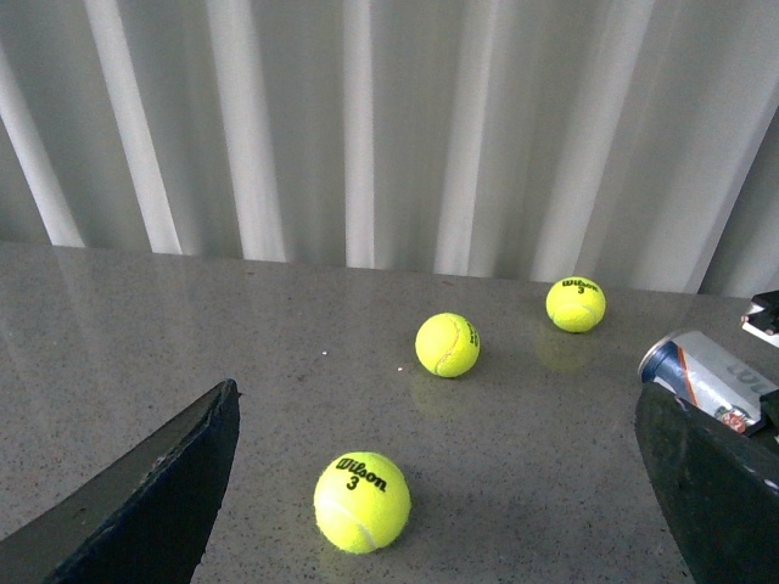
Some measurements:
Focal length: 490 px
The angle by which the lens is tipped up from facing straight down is 60 degrees.
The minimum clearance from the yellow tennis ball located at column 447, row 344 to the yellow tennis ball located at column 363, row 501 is 6.0 inches.
